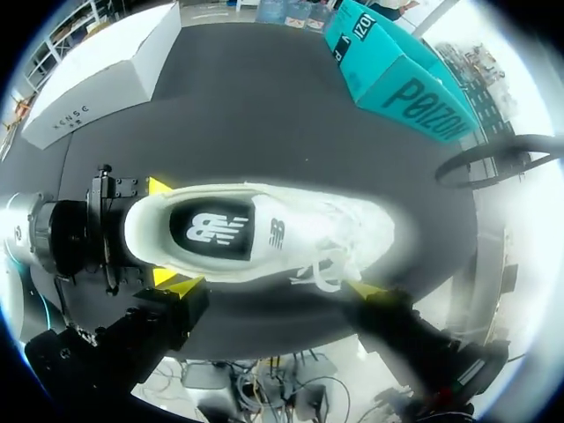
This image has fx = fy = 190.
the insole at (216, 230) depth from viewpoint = 17.7 centimetres.
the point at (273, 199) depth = 13.0 centimetres.
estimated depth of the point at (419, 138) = 33.2 centimetres.
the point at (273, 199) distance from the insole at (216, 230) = 7.9 centimetres.
